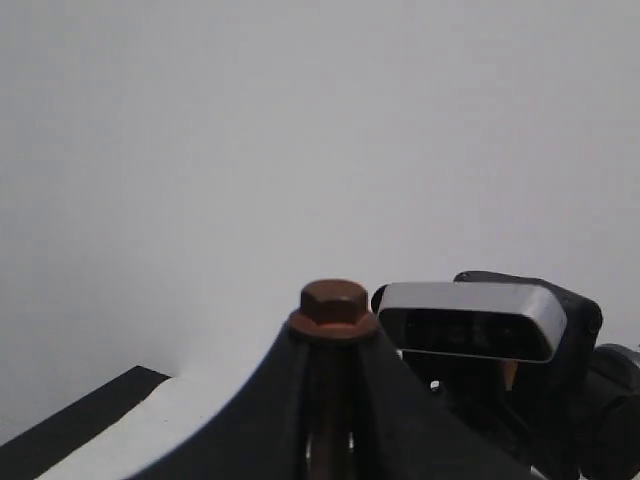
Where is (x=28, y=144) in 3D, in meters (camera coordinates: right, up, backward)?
(-0.494, 0.125, -0.843)

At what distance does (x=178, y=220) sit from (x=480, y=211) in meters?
0.469

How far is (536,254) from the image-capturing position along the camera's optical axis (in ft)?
2.231

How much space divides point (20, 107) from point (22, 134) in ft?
0.146

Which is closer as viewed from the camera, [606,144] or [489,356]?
[489,356]

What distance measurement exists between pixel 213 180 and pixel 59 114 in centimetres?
28.6

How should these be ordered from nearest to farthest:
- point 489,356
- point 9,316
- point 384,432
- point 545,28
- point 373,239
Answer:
point 384,432 → point 489,356 → point 545,28 → point 373,239 → point 9,316

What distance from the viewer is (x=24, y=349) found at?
0.907m

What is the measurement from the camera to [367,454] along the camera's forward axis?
0.087 metres

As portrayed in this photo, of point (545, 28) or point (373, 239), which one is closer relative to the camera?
point (545, 28)

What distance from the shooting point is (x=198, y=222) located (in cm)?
79.8

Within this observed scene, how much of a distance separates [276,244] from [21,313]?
503mm

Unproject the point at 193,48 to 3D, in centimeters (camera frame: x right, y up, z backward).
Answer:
(-19.1, 25.5, -74.4)

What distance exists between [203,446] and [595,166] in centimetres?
68.7

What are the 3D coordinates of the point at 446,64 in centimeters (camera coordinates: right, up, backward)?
(16.8, 20.6, -66.3)

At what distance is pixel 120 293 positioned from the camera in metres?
0.854

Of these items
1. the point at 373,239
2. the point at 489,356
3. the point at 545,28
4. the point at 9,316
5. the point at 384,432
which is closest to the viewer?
the point at 384,432

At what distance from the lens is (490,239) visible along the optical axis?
68.9cm

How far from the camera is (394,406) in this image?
0.079 m

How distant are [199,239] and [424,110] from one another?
40.5 centimetres

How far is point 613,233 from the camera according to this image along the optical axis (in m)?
0.650

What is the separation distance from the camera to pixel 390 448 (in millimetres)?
67
